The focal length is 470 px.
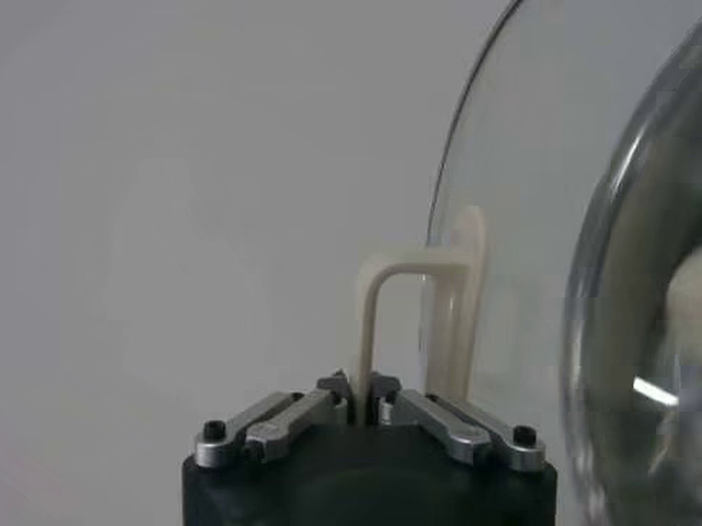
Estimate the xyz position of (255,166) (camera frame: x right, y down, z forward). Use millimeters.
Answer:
(-101, -101, 493)

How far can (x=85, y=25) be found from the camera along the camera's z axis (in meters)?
0.481

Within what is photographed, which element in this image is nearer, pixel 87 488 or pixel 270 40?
pixel 270 40

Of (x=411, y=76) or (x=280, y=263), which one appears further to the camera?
(x=280, y=263)

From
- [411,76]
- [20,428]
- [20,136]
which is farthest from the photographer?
[20,428]

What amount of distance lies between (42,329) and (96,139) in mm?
230

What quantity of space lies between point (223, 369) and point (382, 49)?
0.386 m

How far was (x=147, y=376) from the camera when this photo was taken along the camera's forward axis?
1.778ft

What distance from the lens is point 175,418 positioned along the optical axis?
0.551 meters

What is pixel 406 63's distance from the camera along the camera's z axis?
0.464 m

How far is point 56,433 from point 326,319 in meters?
0.359

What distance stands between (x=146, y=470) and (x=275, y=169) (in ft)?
1.302

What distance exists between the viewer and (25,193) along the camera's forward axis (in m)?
0.512

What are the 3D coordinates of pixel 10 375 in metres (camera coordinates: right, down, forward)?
(-0.404, 0.133, 0.541)

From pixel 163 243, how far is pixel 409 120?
0.296m

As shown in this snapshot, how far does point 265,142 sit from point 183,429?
348mm

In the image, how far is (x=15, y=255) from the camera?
20.61 inches

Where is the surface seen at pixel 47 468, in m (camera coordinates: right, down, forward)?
(-0.371, 0.250, 0.557)

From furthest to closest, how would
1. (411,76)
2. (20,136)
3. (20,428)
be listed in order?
1. (20,428)
2. (20,136)
3. (411,76)

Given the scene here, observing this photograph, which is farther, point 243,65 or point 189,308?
point 189,308

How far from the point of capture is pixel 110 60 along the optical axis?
486 millimetres

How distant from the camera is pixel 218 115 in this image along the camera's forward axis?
487 millimetres

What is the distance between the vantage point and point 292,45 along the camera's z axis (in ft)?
1.526
